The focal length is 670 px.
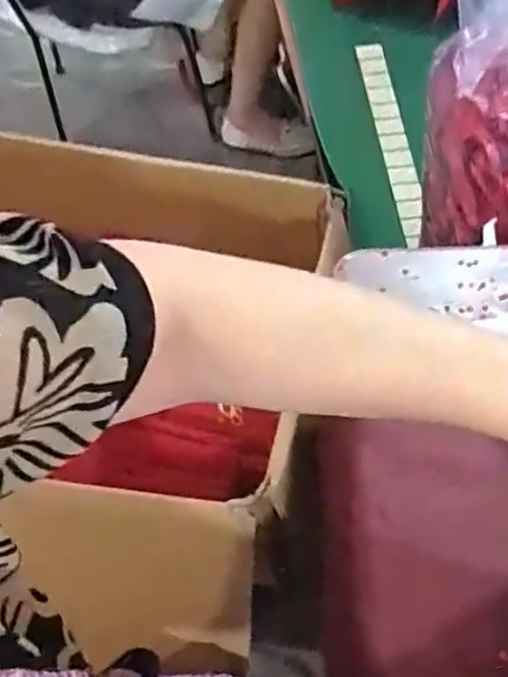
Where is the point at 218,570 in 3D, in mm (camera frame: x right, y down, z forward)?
(-30, 187, 525)

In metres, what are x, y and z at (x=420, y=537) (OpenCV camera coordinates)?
(0.104, 0.125, 0.398)

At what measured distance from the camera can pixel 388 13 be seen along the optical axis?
1212 millimetres

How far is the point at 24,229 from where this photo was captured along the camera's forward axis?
1.044 feet

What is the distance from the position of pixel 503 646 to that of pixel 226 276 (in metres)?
0.260

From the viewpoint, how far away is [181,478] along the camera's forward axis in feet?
2.238

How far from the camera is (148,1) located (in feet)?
5.312

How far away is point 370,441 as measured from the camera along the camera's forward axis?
1.373ft

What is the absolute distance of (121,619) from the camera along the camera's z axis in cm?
53.2

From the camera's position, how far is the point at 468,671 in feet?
1.137

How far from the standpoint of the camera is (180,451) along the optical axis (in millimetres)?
672

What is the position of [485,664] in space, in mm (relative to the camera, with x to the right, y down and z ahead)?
(135, 191, 347)

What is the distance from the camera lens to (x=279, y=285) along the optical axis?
0.353m

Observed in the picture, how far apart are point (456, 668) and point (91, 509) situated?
31.1 cm

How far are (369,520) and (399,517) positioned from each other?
0.065 ft

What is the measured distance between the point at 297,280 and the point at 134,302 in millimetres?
86

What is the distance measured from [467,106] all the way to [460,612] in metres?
0.445
